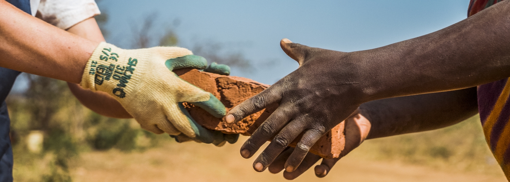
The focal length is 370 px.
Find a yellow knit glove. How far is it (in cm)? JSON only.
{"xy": [153, 88], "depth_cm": 43.2}
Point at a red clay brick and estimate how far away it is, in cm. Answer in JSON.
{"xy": [248, 124], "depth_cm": 45.7}
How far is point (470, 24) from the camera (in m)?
0.334
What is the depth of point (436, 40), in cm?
34.2
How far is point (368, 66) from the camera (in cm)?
35.5
